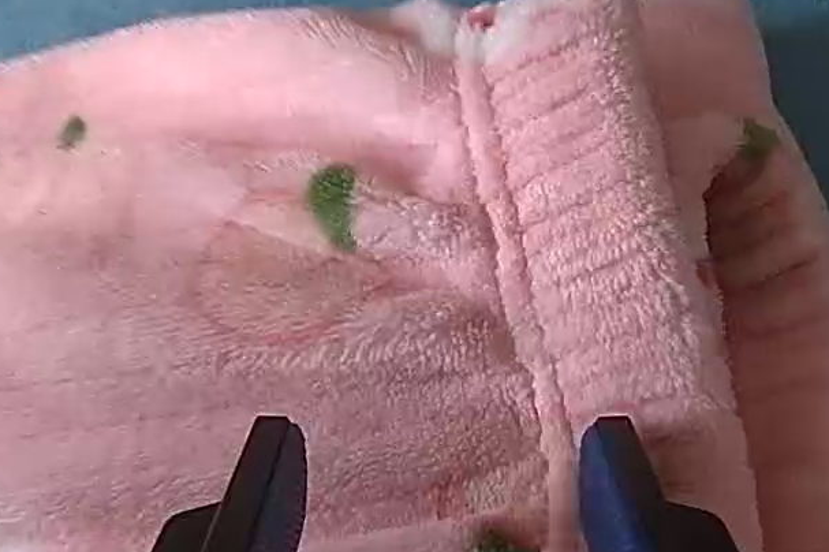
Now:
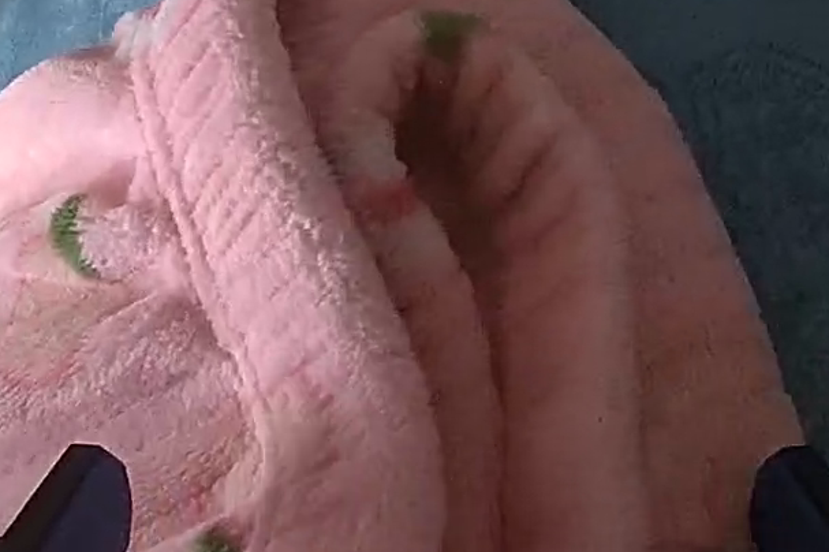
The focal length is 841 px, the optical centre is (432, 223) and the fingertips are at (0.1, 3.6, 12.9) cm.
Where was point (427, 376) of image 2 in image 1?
[743, 437]
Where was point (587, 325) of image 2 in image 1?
out of view
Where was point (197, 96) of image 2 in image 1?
[563, 133]
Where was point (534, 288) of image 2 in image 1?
[771, 373]
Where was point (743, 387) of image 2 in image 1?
out of view
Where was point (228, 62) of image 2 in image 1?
[613, 117]
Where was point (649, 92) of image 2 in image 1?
out of view
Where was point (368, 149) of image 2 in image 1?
[692, 226]
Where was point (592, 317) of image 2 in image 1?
out of view
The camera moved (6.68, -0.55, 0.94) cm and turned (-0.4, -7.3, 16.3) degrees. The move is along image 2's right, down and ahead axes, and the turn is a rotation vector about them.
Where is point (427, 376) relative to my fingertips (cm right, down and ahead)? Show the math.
In image 1: (743, 437)
Lens distortion: large, but it has little effect on this depth
Without the rotation = (743, 437) rotated by (0.4, 7.3, -16.3) degrees = (921, 327)
Parallax in x = 921 − 427 = 494 px
Pixels from centre = 921 − 432 = 489 px
Depth = (focal length × move right − pixels from centre × move ahead) ÷ parallax = (841 × 6.68 − 489 × 0.94) ÷ 494 = (5617.88 − 459.66) ÷ 494 = 5158.22 ÷ 494 = 10.4 cm
Right of the camera = (x − centre x) × depth ÷ focal length = (427 − 432) × 10.4 ÷ 841 = -0.1 cm
Down from the camera = (y − centre y) × depth ÷ focal length = (376 − 223) × 10.4 ÷ 841 = 1.9 cm
Offset = (right, down, depth) − fingertips = (-0.1, 1.9, 10.4) − (0.1, 3.6, 12.9) = (-0.2, -1.7, -2.5) cm
Would closing now pinch that exact spot? no
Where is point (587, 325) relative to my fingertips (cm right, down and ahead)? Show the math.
In image 1: out of view, so can't triangulate
Depth by eye ≈ 11.2 cm
Right of the camera = (x − centre x) × depth ÷ focal length = (587 − 432) × 11.2 ÷ 841 = 2.1 cm
Down from the camera = (y − centre y) × depth ÷ focal length = (325 − 223) × 11.2 ÷ 841 = 1.4 cm
Offset = (right, down, depth) − fingertips = (2.1, 1.4, 11.2) − (0.1, 3.6, 12.9) = (2.0, -2.2, -1.7) cm
Would closing now pinch that exact spot? no
